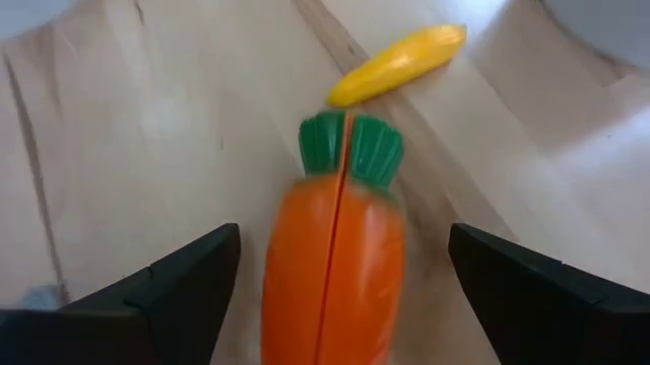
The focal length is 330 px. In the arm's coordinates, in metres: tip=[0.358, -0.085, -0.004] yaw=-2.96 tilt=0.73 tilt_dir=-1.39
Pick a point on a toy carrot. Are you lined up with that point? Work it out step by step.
Toy carrot: at (335, 257)
Spot straight below the gripper: (355, 236)
Gap right in the image ~ -0.007 m
Gap up in the image ~ -0.011 m
Image right, in the arm's axes = (cos(yaw), sin(yaw)) = (cos(-2.96), sin(-2.96)) = (-0.984, -0.181)
Image up, in the arm's axes = (-sin(yaw), cos(yaw)) = (0.181, -0.984)
Move = gap right * image right + gap up * image up = -0.007 * (-0.984, -0.181) + (-0.011) * (0.181, -0.984) = (0.005, 0.012) m
Goal = tip + move = (0.358, -0.085) + (0.005, 0.012) = (0.363, -0.073) m
Length of the move = sqrt(0.005**2 + 0.012**2) = 0.013 m
Lined up (within 0.02 m)? 0.013 < 0.02, so yes
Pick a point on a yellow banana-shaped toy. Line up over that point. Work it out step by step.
Yellow banana-shaped toy: at (428, 49)
Spot straight below the gripper: (355, 236)
Gap right in the image ~ 0.031 m
Gap up in the image ~ 0.074 m
Image right, in the arm's axes = (cos(yaw), sin(yaw)) = (cos(-2.96), sin(-2.96)) = (-0.984, -0.181)
Image up, in the arm's axes = (-sin(yaw), cos(yaw)) = (0.181, -0.984)
Move = gap right * image right + gap up * image up = 0.031 * (-0.984, -0.181) + 0.074 * (0.181, -0.984) = (-0.017, -0.078) m
Goal = tip + move = (0.358, -0.085) + (-0.017, -0.078) = (0.341, -0.163) m
Length of the move = sqrt((-0.017)**2 + (-0.078)**2) = 0.080 m
Lined up before moving (within 0.02 m)? 0.080 >= 0.02, so no
